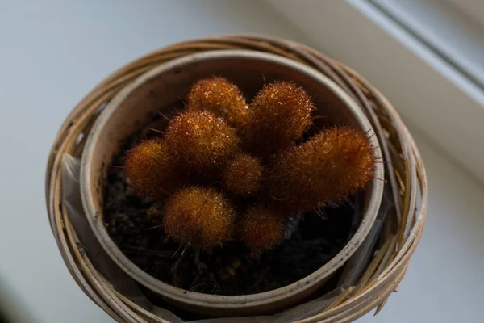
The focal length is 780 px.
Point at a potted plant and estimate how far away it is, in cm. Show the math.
Location: (228, 177)
Edges: (85, 206), (376, 148)
Size in the image = √((376 − 85)² + (206 − 148)²) = 297 px
Real size ≈ 9.0 cm
Depth = focal length × real size / size in the image = 780 × 9.0 / 297 = 23.6 cm
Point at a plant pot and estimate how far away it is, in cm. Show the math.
Location: (163, 101)
Edges: (107, 106), (364, 237)
Size in the image = √((364 − 107)² + (237 − 106)²) = 288 px
Real size ≈ 9.8 cm
Depth = focal length × real size / size in the image = 780 × 9.8 / 288 = 26.5 cm
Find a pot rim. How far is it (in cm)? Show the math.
Location: (227, 299)
Edges: (82, 190), (382, 192)
Size in the image = √((382 − 82)² + (192 − 190)²) = 300 px
Real size ≈ 9.3 cm
Depth = focal length × real size / size in the image = 780 × 9.3 / 300 = 24.2 cm
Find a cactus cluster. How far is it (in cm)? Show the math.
Location: (246, 164)
Edges: (130, 181), (372, 147)
Size in the image = √((372 − 130)² + (181 − 147)²) = 244 px
Real size ≈ 7.2 cm
Depth = focal length × real size / size in the image = 780 × 7.2 / 244 = 23.0 cm
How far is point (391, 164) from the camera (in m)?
0.261
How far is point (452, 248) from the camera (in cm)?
30.9
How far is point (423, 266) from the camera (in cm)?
30.7
